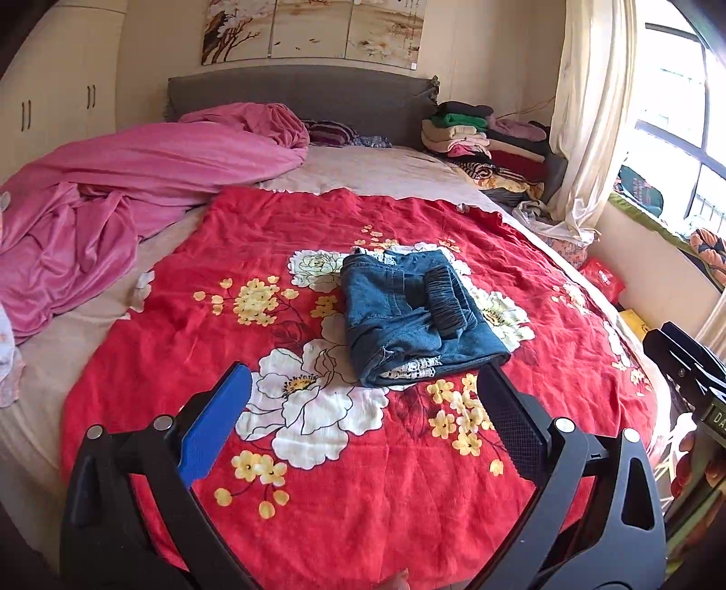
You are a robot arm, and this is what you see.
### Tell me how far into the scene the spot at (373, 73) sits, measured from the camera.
roughly 1.68 meters

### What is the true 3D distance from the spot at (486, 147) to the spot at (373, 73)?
roughly 1.04 meters

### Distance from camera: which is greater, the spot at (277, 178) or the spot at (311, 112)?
the spot at (311, 112)

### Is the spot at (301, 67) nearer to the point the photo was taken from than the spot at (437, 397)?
no

